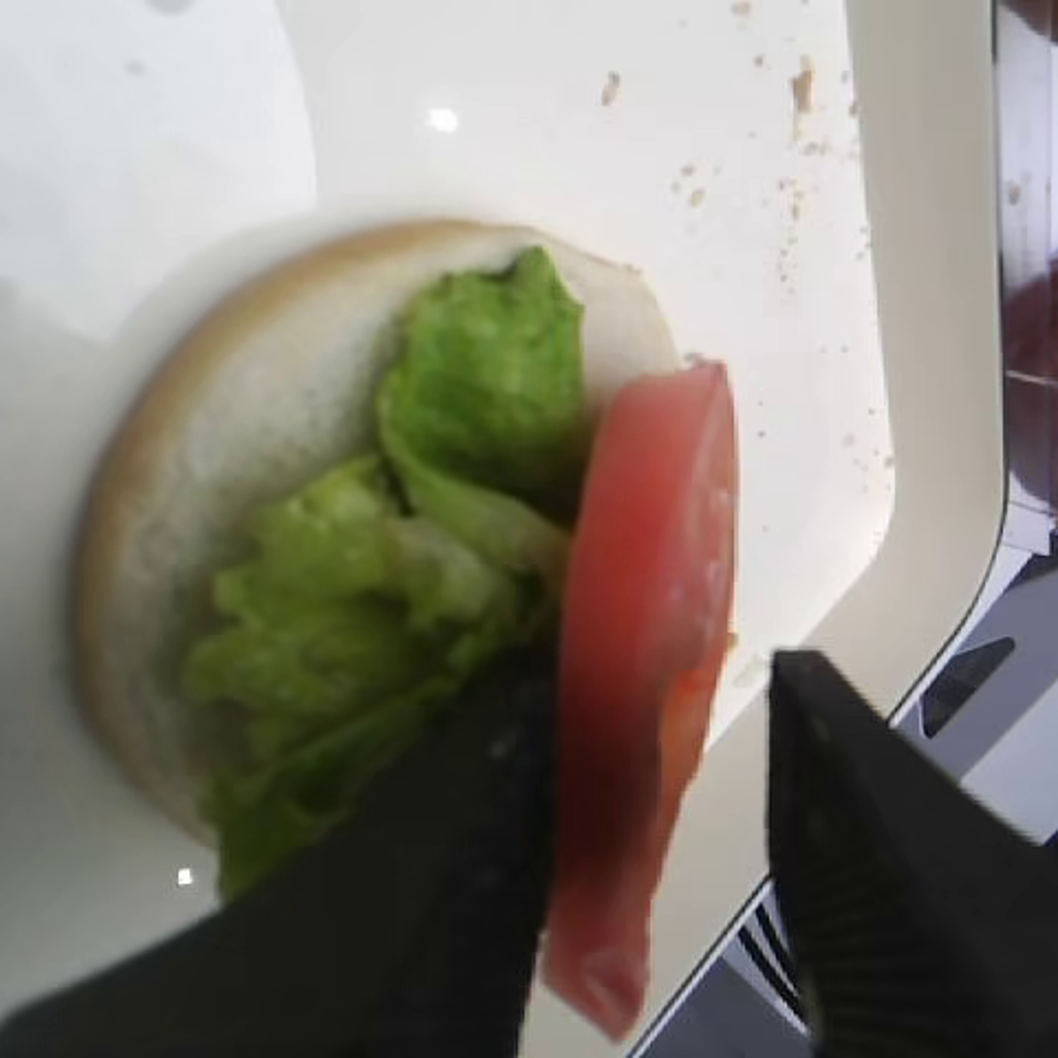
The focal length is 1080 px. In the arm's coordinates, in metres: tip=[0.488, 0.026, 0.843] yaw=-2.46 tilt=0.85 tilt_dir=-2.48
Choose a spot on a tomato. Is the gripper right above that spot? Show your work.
Tomato: pixel (649, 585)
Where the gripper would land: (381, 582)
Error right in the picture: about -0.007 m (measured in the arm's xy plane; from this camera angle, the point appears right of the landing spot)
Error up in the picture: about 0.022 m
Picture right, in the arm's axes = (cos(yaw), sin(yaw)) = (cos(-2.46), sin(-2.46)) = (-0.777, -0.630)
Picture up, in the arm's axes = (-sin(yaw), cos(yaw)) = (0.630, -0.777)
Move = error right * picture right + error up * picture up = -0.007 * (-0.777, -0.630) + 0.022 * (0.630, -0.777) = (0.019, -0.013) m
New position = tip + move = (0.488, 0.026) + (0.019, -0.013) = (0.507, 0.013) m
Distance to move = sqrt(0.019^2 + (-0.013)^2) = 0.023 m
Lined up (within 0.02 m)? 0.023 >= 0.02, so no
